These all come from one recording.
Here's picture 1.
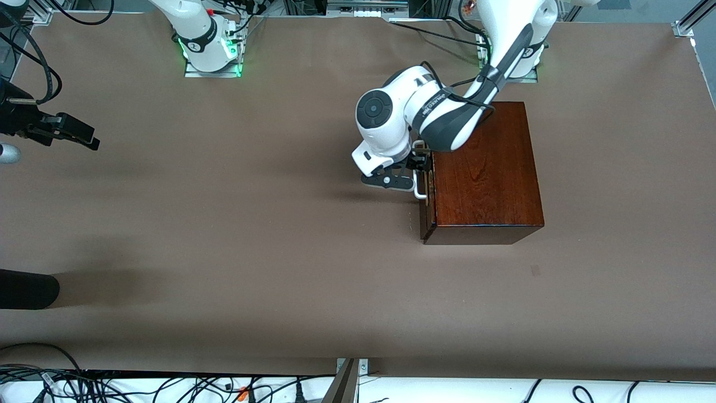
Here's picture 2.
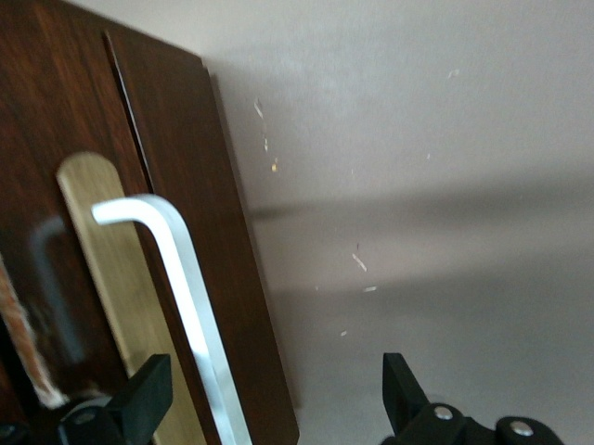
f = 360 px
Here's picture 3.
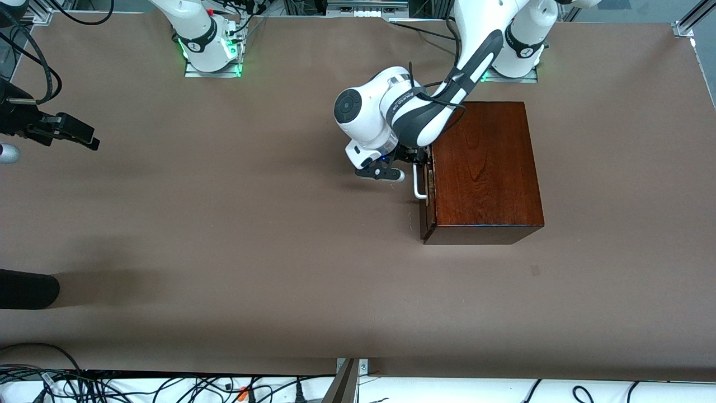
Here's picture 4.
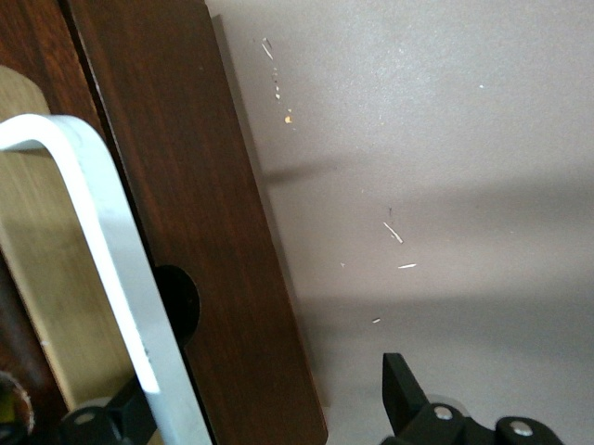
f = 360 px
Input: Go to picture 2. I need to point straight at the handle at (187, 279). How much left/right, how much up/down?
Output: left by 3.5 cm, then up by 4.3 cm
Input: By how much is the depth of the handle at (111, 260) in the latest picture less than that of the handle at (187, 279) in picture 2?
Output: 3.7 cm
